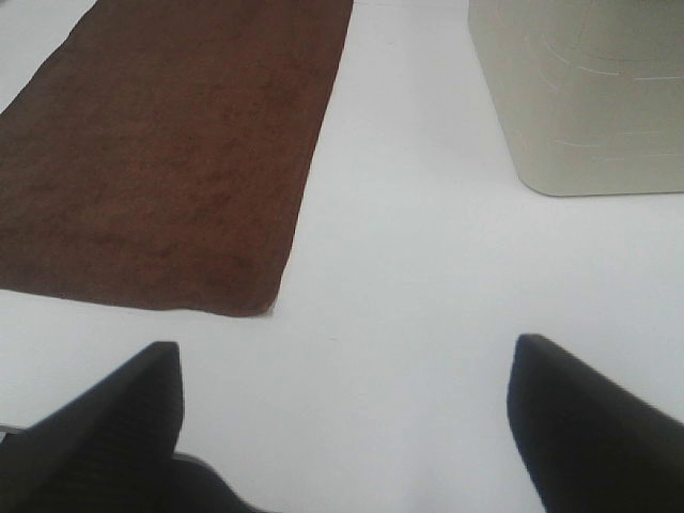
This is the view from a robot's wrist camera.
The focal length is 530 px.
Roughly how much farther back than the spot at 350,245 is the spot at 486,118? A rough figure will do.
0.10 m
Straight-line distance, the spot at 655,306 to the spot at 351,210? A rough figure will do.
0.24 m
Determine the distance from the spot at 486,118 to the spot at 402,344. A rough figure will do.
0.27 m
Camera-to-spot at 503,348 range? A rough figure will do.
0.38 m
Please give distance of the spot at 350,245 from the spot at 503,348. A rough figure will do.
0.14 m
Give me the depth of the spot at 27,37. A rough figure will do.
0.65 m
